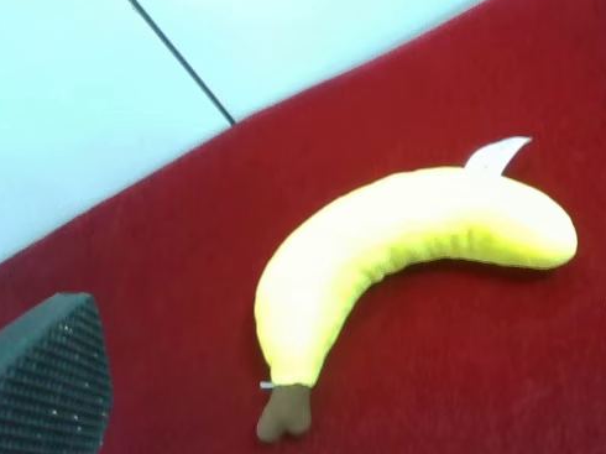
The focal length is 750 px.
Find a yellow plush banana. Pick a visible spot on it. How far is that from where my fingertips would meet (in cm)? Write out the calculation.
Where the fingertips would meet: at (417, 335), depth ≈ 12.0 cm
Yellow plush banana: at (403, 233), depth ≈ 37.2 cm
Forward = object depth − fingertip depth = 37.2 − 12.0 = 25.2 cm
Right of the fingertips ≈ 0.1 cm
Down from the fingertips ≈ 0.8 cm
Straight-line distance = √(forward² + right² + down²) = √(25.2² + 0.1² + 0.8²) = 25.2 cm
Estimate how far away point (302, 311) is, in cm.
37.1
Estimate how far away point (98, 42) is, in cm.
44.7
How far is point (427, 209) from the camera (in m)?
0.37
